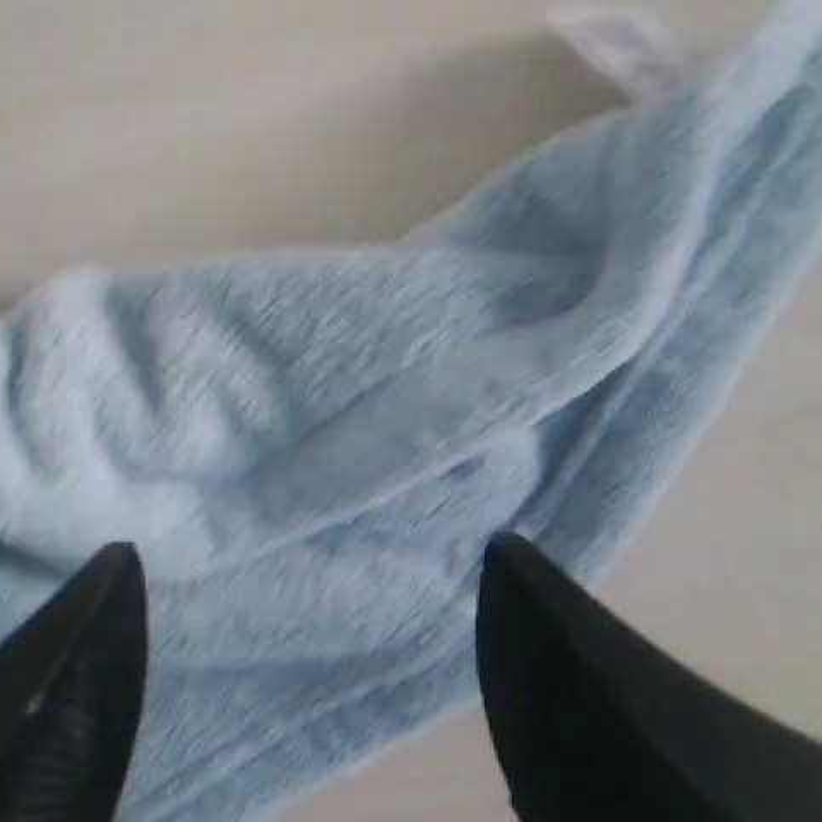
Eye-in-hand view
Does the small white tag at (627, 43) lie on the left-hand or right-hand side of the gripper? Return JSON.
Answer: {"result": "right"}
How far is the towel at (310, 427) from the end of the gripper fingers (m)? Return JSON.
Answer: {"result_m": 0.085}
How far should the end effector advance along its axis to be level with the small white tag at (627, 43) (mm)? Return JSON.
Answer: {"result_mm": 122}
